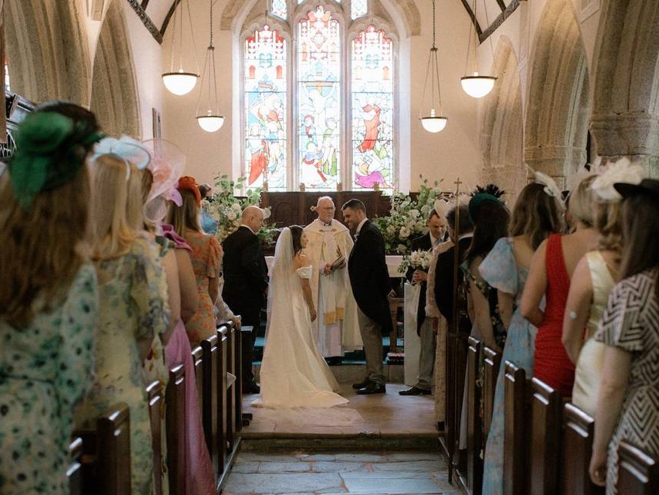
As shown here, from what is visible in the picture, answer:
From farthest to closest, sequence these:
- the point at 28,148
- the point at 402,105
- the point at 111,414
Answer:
the point at 402,105, the point at 111,414, the point at 28,148

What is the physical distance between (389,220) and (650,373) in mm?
6352

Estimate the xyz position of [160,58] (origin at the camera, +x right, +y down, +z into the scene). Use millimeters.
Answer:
(-2451, -2737, 13573)

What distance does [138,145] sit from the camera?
117 inches

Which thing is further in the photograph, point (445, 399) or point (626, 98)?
point (626, 98)

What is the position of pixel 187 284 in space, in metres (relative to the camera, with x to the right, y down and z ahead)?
(-0.55, 0.14, 3.63)

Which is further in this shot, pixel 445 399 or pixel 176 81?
pixel 176 81

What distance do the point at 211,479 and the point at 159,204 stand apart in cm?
115

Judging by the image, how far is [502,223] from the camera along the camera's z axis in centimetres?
424

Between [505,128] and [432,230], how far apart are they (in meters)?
7.00

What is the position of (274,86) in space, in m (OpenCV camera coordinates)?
(-0.85, -2.50, 14.49)

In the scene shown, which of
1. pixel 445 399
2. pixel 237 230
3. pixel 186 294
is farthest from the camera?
pixel 237 230

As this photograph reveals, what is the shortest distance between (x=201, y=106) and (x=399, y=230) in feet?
21.0

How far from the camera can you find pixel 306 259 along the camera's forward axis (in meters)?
6.78

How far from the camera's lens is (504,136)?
1324 cm

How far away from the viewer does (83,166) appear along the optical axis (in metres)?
2.00

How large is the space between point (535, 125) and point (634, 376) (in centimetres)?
855

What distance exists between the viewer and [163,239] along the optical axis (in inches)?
122

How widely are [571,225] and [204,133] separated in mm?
10612

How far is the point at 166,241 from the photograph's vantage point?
306 centimetres

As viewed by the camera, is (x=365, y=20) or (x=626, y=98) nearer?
(x=626, y=98)

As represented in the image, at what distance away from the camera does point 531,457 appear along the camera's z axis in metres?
3.07

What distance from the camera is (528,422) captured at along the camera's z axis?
3132 mm
